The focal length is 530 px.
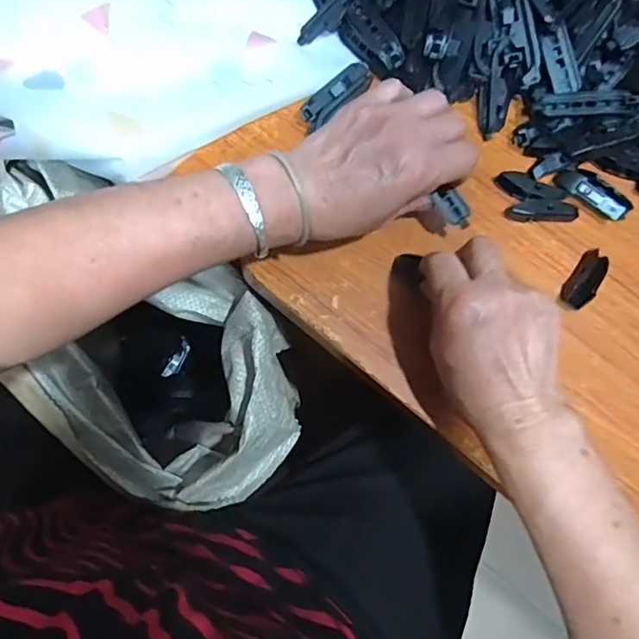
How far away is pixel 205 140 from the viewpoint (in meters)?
0.417

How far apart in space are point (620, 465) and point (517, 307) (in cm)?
16.2

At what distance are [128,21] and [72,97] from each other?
77 millimetres

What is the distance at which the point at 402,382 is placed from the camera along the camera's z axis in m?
0.394

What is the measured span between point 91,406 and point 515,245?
38.8 cm

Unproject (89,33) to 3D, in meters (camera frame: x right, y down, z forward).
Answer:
(-0.186, -0.231, 0.403)

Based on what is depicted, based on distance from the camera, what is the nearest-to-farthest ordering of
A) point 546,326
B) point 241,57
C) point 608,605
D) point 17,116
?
point 608,605
point 546,326
point 17,116
point 241,57

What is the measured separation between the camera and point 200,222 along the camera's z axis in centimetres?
29.4

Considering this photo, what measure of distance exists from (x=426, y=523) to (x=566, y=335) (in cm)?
19.7

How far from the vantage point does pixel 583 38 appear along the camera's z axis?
415 mm

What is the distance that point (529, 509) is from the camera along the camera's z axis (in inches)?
12.14

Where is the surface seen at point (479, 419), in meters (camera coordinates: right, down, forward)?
(0.094, 0.059, 0.323)

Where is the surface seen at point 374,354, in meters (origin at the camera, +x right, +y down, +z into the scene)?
(0.040, 0.026, 0.394)

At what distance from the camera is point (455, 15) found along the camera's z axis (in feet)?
1.299

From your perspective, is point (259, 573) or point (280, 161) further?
point (259, 573)

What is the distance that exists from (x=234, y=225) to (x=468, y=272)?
146 mm

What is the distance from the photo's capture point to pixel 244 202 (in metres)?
0.305

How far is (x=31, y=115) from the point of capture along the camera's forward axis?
391 millimetres

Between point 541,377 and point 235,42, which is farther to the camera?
point 235,42

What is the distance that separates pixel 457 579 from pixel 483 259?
0.294 m

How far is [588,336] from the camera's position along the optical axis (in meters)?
0.412

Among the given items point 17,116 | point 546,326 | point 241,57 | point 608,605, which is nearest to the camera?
point 608,605

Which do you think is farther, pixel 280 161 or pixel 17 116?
pixel 17 116
